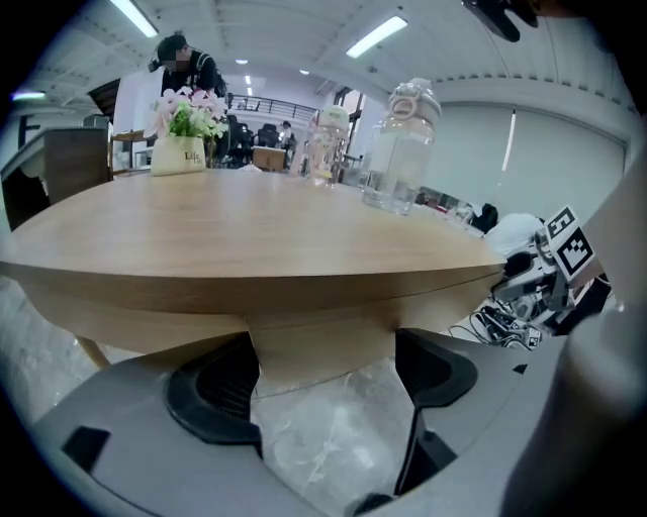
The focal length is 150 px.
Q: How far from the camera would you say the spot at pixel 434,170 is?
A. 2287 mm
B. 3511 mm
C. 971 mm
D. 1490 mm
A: A.
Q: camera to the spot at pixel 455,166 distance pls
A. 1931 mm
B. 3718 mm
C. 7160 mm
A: A.
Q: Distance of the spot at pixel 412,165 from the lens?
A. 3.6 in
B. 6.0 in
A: B.
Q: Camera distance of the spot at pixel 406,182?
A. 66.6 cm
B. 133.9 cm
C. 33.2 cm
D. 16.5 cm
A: D.
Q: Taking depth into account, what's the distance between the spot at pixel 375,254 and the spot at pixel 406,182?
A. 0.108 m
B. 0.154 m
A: B.
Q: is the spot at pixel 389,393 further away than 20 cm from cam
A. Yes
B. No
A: A.
